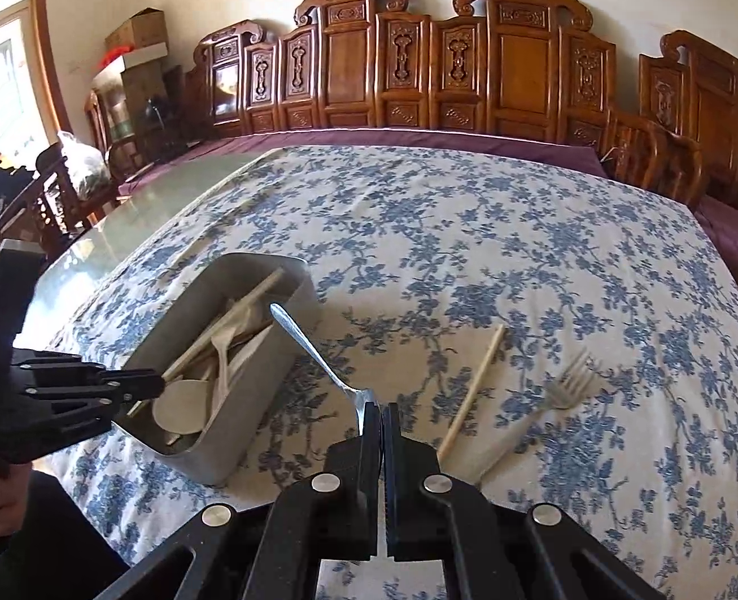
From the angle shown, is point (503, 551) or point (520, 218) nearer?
point (503, 551)

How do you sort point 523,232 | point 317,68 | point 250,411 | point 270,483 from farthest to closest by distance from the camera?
point 317,68, point 523,232, point 250,411, point 270,483

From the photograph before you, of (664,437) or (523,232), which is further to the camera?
(523,232)

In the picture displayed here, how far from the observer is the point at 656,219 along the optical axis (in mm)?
437

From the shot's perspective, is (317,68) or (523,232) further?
(317,68)

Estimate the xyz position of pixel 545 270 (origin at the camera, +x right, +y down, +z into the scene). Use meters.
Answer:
(0.196, -0.035, 0.352)

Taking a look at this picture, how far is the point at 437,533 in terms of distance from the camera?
0.206 feet

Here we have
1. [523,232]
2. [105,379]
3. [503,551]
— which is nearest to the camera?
[503,551]

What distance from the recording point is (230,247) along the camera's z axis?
45.9 cm

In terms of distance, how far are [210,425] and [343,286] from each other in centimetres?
20.7

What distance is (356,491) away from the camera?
0.076 metres

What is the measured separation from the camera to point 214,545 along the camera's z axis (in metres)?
0.053

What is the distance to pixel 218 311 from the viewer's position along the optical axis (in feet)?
1.140

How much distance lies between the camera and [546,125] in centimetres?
102.8

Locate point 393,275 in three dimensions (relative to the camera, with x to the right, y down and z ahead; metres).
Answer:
(0.026, -0.025, 0.368)

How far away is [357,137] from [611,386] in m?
1.196

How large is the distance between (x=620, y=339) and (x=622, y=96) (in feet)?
3.943

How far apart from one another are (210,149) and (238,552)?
1.741 m

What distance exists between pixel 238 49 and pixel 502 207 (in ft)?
5.513

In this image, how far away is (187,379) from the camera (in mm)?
276

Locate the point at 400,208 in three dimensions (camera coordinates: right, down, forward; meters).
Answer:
(0.044, -0.130, 0.481)

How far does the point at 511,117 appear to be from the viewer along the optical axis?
1073mm

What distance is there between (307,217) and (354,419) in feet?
1.061
